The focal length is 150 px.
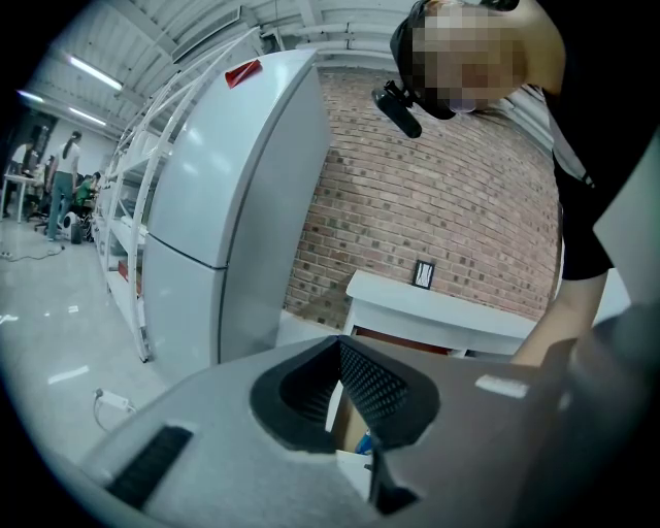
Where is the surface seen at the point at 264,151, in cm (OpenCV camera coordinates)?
(-19.8, -32.0, 37.0)

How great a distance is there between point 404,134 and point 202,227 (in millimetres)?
1211

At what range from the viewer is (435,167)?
30.80 inches

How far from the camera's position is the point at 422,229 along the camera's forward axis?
0.814 m

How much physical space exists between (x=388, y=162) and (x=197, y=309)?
45.28 inches

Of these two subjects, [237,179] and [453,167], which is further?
[453,167]

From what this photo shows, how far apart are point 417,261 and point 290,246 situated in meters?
0.703

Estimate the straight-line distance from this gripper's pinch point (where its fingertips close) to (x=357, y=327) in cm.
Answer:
27.5

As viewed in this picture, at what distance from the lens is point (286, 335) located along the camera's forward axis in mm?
915

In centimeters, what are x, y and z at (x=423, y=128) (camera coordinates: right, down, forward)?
(62.2, -92.1, 77.6)

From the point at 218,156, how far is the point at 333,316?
2.989 ft

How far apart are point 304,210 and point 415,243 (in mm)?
644

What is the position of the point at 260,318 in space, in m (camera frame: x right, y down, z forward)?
(-0.329, 0.256, 0.641)

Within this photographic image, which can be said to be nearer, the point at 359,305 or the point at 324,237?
the point at 359,305

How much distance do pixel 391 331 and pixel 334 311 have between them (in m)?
0.603

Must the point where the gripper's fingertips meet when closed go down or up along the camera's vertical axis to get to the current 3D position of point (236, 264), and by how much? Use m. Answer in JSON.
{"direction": "up", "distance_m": 0.045}

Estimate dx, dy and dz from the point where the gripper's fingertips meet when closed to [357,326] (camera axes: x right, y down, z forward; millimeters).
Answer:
(51, 104, 247)

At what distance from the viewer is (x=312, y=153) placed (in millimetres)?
652

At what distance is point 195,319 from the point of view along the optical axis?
34.6 centimetres

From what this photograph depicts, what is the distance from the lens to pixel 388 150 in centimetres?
82.6

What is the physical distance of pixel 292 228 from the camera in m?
0.718

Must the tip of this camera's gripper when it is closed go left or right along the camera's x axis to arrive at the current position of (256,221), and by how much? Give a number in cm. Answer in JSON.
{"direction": "left", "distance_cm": 25.0}

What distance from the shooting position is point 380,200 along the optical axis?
2.782 ft

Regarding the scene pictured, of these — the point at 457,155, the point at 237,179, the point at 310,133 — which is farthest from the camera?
the point at 457,155

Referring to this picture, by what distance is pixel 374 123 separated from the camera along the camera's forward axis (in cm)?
82.8

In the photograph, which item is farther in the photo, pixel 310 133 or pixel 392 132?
pixel 392 132

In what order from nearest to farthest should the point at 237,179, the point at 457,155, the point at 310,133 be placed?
1. the point at 237,179
2. the point at 310,133
3. the point at 457,155
